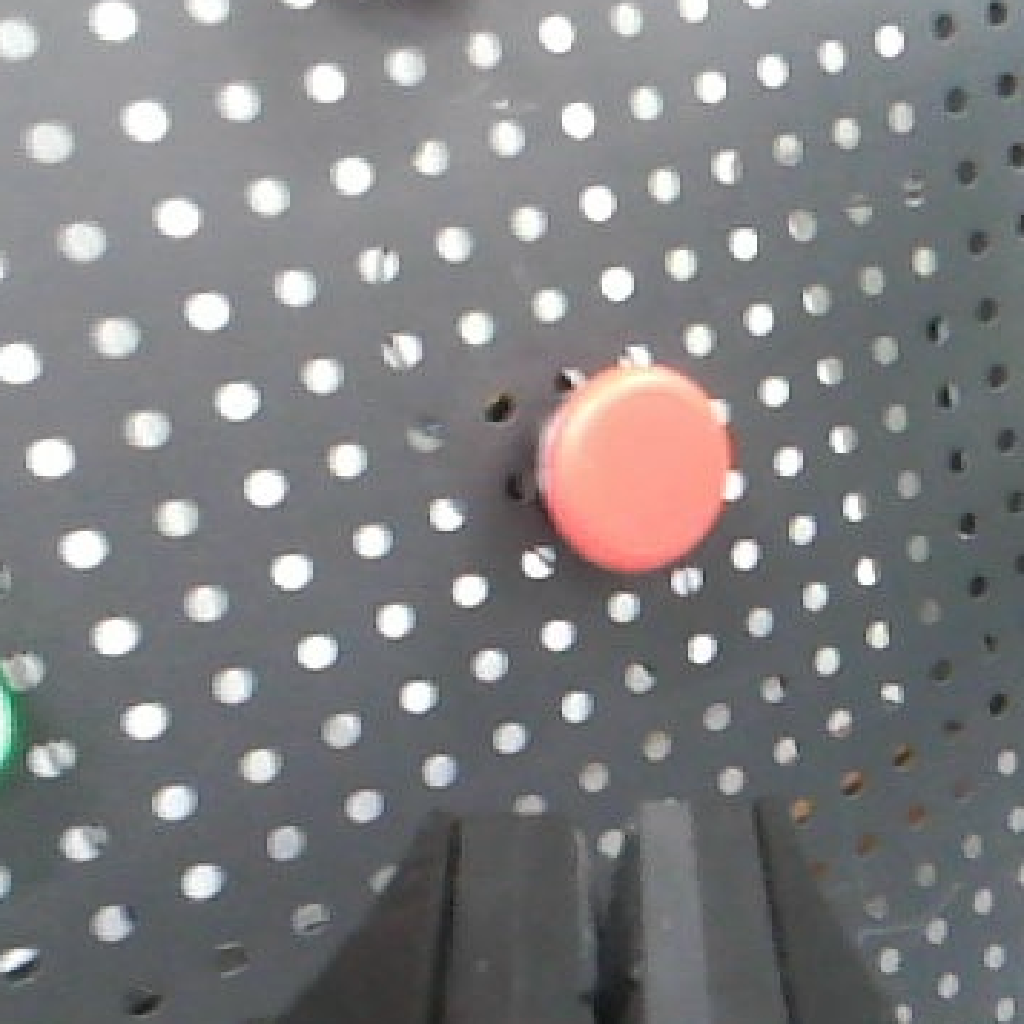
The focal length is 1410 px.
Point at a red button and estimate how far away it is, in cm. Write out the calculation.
Location: (638, 460)
Opposite edges: (636, 368), (636, 572)
Size in pixels = 572 − 368 = 204 px
True size ≈ 3.8 cm
Depth = focal length × true size / size in pixels = 1410 × 3.8 / 204 = 26.3 cm
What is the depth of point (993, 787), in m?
0.35
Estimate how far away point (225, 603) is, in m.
0.25
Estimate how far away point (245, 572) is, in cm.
25.3
